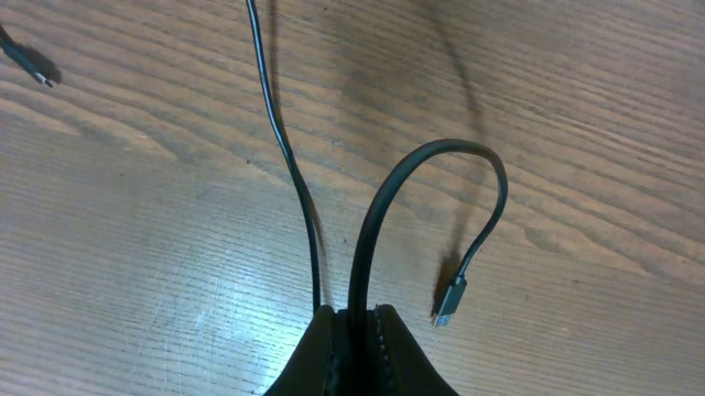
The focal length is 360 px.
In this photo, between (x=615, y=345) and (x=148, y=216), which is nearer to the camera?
(x=148, y=216)

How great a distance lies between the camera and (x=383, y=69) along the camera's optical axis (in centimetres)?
23.5

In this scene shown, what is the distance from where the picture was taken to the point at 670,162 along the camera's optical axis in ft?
0.83

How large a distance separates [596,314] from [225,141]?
28.8 centimetres

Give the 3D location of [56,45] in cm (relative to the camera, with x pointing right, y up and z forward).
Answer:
(-18.5, 9.5, 21.9)

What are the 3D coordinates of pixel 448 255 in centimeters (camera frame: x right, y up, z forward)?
(6.4, -3.9, 24.7)

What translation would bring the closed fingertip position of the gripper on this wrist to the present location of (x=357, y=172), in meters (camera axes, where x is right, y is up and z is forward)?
(0.002, 0.051, 0.143)

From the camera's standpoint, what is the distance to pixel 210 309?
238mm

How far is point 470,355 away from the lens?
0.834 ft

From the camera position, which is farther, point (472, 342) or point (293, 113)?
point (472, 342)

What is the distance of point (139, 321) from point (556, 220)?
0.29 metres

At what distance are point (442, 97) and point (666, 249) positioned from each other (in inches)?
7.91

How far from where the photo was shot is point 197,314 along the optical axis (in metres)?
0.24

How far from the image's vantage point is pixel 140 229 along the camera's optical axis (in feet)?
0.76

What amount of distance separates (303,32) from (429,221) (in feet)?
0.49

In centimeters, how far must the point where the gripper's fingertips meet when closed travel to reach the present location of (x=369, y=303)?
15.5

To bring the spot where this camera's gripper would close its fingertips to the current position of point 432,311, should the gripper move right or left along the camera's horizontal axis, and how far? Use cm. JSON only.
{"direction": "right", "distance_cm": 5.4}

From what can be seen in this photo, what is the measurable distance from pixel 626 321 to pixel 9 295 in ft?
1.39

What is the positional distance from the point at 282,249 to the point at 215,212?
50 mm

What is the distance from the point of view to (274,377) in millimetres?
245

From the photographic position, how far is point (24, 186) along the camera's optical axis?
22.3 centimetres

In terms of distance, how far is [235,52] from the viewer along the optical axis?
0.744 ft

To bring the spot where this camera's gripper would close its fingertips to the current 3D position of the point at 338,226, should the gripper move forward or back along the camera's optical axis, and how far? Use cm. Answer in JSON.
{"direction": "forward", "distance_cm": 14.5}

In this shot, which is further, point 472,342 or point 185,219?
point 472,342

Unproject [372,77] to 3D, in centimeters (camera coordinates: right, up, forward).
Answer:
(1.1, 8.0, 23.4)
